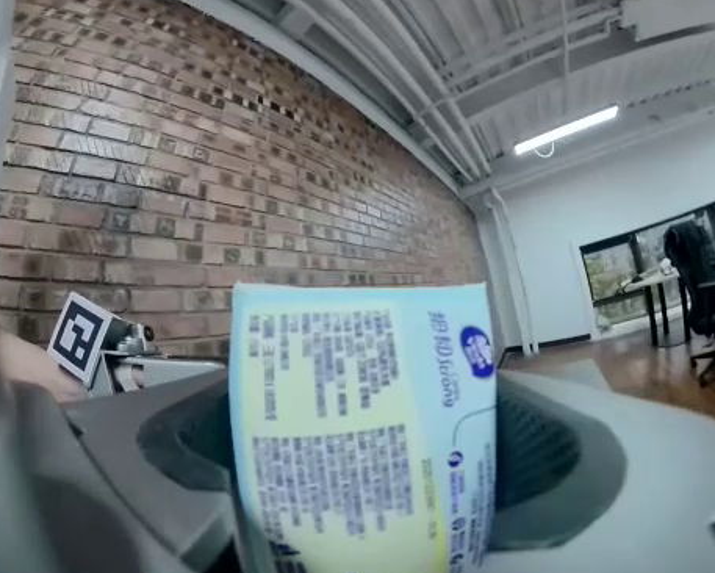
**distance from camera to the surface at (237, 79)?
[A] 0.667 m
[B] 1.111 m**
[A] 0.667 m

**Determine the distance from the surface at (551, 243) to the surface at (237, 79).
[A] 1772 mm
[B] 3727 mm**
[B] 3727 mm

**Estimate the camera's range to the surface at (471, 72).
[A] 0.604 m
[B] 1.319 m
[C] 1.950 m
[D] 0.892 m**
[B] 1.319 m

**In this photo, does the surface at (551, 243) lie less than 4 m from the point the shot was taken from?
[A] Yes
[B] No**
[A] Yes

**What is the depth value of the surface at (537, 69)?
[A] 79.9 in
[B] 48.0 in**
[B] 48.0 in

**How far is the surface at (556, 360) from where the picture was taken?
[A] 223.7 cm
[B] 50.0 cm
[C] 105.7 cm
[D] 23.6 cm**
[A] 223.7 cm

